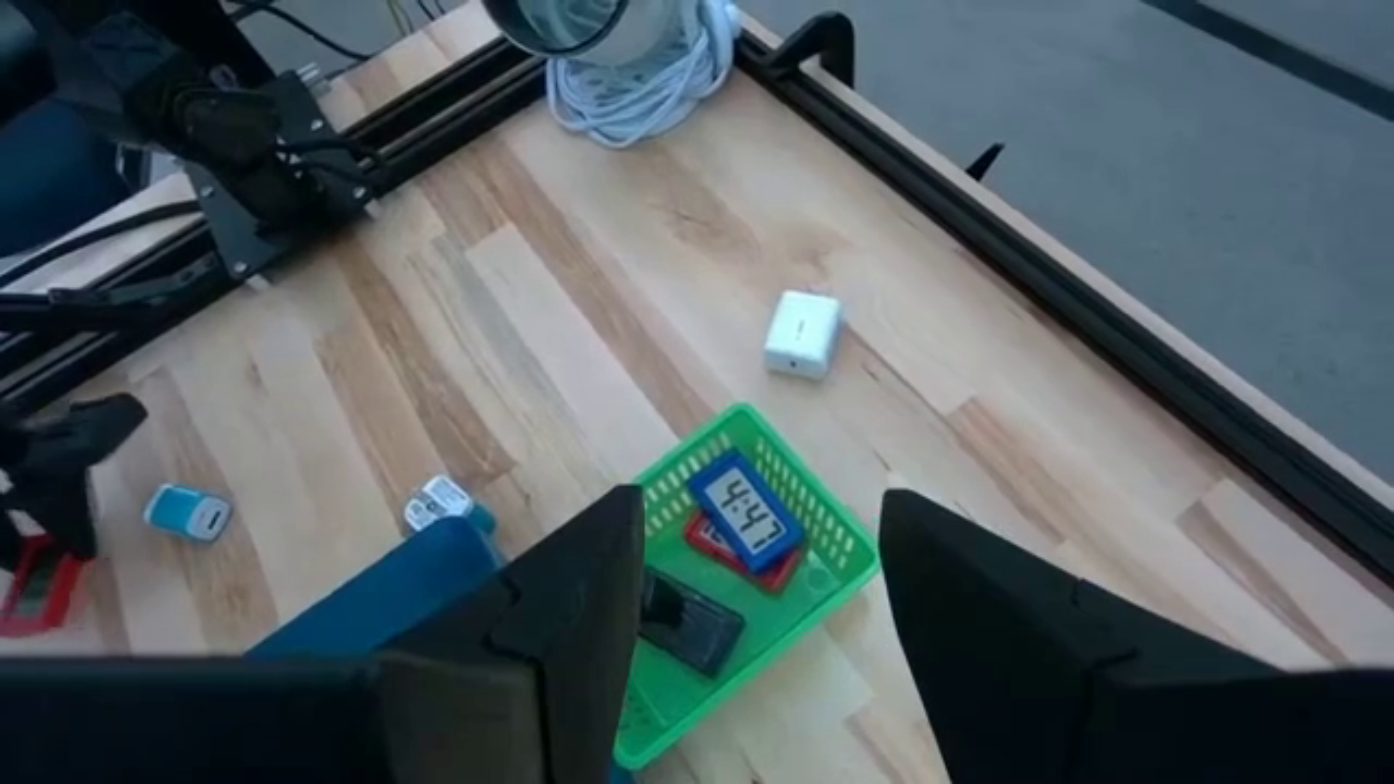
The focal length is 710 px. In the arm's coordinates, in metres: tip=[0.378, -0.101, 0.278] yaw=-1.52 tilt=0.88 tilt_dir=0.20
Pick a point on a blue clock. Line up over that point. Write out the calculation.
Blue clock: pixel (746, 519)
Spot straight below the gripper: (822, 710)
Error right in the picture ≈ -0.032 m
Error up in the picture ≈ 0.091 m
Picture right, in the arm's axes = (cos(yaw), sin(yaw)) = (cos(-1.52), sin(-1.52)) = (0.051, -0.999)
Picture up, in the arm's axes = (-sin(yaw), cos(yaw)) = (0.999, 0.051)
Move = error right × picture right + error up × picture up = -0.032 × (0.051, -0.999) + 0.091 × (0.999, 0.051) = (0.089, 0.037) m
New position = tip + move = (0.378, -0.101) + (0.089, 0.037) = (0.467, -0.064) m
Length of the move = √(0.089² + 0.037²) = 0.096 m
Lined up before moving (within 0.02 m)? 0.096 ≥ 0.02, so no
